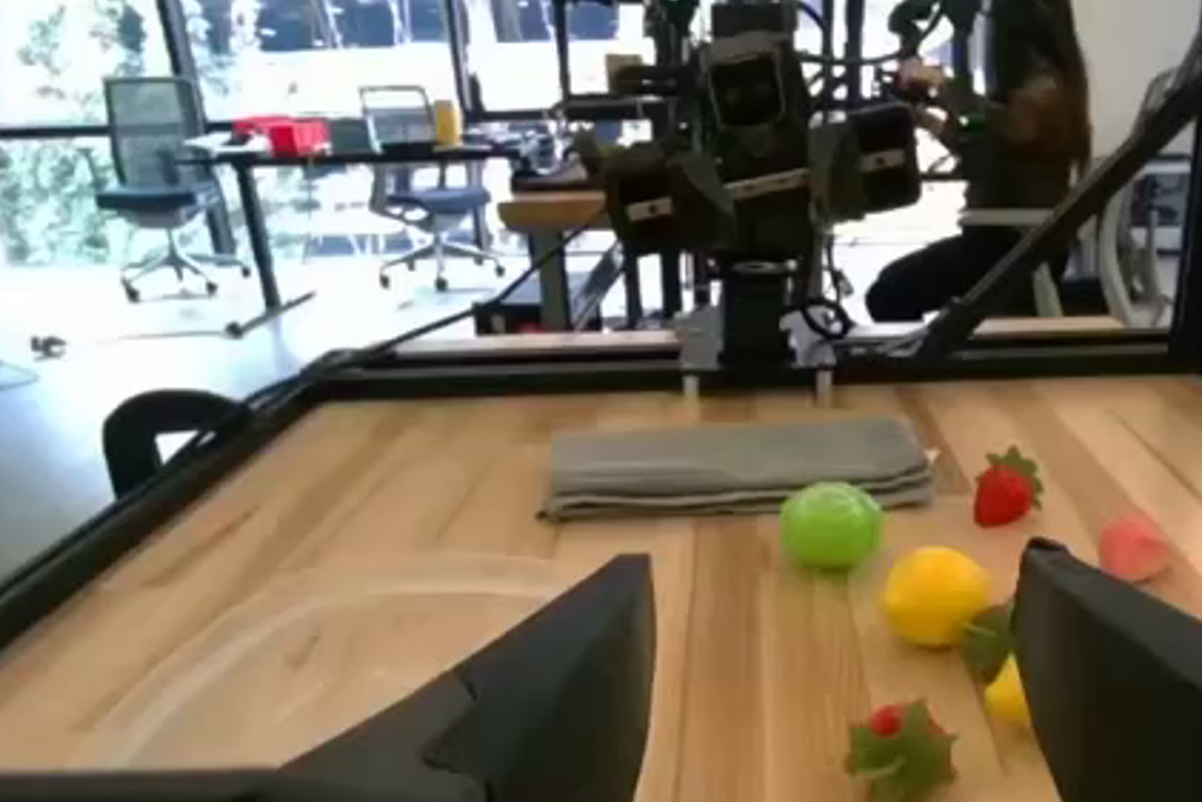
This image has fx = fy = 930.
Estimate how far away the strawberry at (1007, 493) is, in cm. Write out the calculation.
Actual span ≈ 4.1 cm
Opposite edges: (1007, 449), (1007, 520)
Span in the image = 520 - 449 = 71 px
Depth = focal length * actual span / span in the image = 930 * 4.1 / 71 = 53.7 cm
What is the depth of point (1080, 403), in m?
0.70
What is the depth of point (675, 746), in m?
0.36
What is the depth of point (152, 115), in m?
3.91
